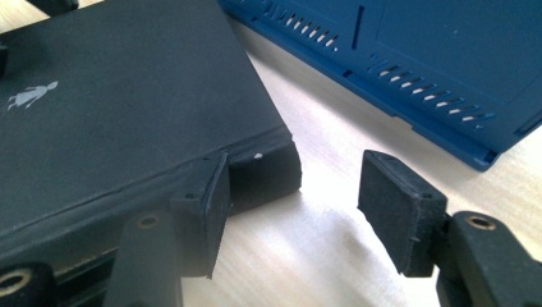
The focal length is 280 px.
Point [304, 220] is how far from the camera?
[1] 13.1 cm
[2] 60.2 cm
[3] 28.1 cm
1
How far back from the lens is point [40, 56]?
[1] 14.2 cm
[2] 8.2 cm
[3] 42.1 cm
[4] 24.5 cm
1
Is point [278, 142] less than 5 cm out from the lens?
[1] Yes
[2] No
2
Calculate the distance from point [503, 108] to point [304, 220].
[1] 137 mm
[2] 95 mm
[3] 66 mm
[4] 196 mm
2
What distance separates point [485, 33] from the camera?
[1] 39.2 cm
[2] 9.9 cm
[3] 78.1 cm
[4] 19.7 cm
2
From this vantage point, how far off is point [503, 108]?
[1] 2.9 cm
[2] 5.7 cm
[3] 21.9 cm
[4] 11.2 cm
4
